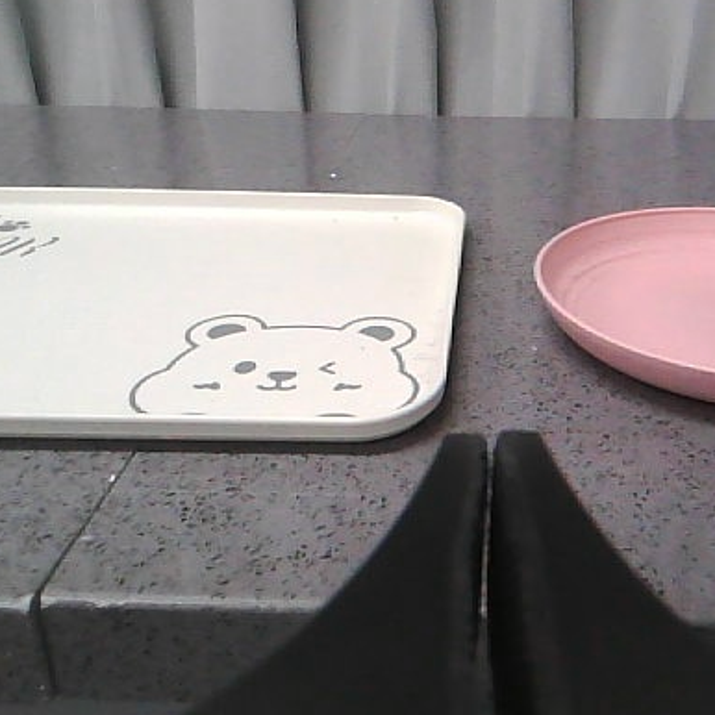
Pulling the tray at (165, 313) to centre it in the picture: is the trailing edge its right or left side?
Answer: left
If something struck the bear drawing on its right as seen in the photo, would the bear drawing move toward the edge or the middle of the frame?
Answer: the edge
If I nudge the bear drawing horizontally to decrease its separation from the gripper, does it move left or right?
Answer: right
